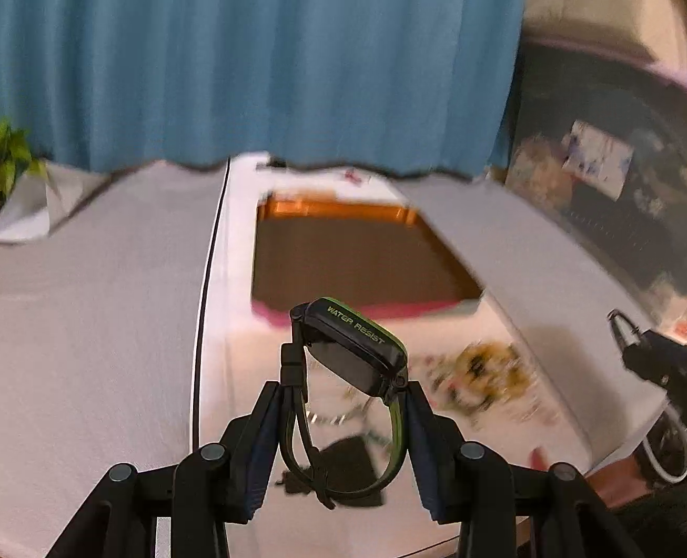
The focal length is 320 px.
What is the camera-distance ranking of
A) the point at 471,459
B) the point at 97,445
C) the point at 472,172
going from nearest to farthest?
1. the point at 471,459
2. the point at 97,445
3. the point at 472,172

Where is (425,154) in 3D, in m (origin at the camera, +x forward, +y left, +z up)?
(0.622, -0.168, 0.260)

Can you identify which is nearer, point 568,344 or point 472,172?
point 568,344

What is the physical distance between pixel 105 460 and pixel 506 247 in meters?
0.577

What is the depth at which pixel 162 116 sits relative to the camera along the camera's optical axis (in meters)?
0.525

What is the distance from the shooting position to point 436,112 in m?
0.570

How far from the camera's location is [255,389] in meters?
0.234

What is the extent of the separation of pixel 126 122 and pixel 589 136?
920mm

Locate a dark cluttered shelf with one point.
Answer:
[634,201]

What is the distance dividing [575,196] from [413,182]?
363 millimetres

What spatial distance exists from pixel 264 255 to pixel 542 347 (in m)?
0.341

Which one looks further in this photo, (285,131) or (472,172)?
(472,172)

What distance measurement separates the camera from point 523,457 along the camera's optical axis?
7.91 inches

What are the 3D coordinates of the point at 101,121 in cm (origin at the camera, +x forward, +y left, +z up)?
(43.5, 45.9, 31.5)

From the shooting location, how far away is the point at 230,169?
62.1cm

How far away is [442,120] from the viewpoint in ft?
1.932

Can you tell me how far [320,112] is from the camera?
549mm

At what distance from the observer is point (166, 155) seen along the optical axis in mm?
574
